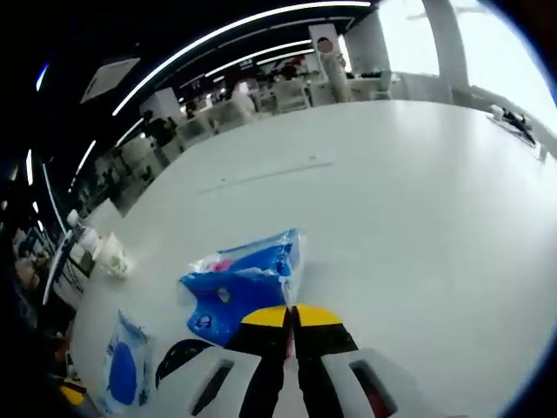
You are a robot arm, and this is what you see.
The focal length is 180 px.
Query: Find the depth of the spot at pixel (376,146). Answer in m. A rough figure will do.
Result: It's about 0.33m away.
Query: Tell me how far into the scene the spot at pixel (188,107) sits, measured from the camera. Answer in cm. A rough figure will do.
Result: I'd say 210cm.
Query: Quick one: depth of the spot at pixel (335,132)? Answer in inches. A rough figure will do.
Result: The spot at pixel (335,132) sits about 17in away.
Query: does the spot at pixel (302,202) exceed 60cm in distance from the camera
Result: No
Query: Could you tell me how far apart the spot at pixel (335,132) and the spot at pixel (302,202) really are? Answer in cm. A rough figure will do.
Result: Approximately 29cm.
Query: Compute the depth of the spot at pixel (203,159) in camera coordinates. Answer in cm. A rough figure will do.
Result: The depth is 61cm.
